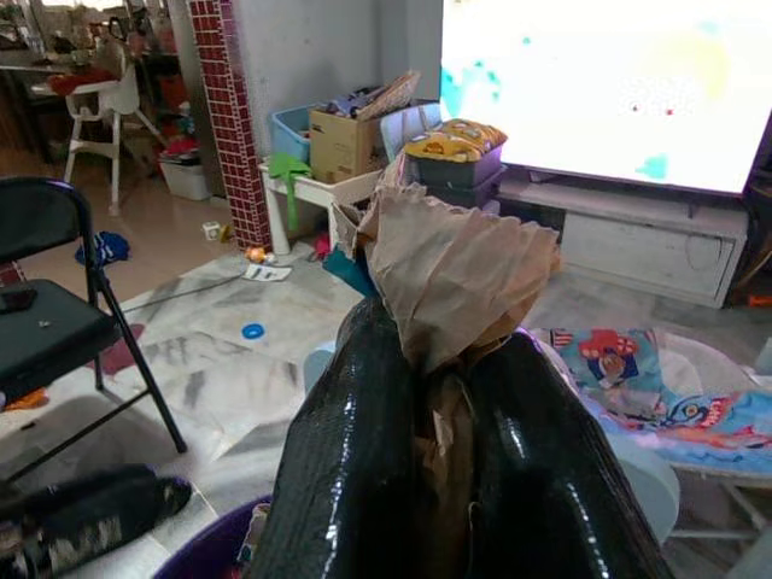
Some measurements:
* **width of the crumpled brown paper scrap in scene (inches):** 1
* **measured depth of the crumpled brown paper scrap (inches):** 3
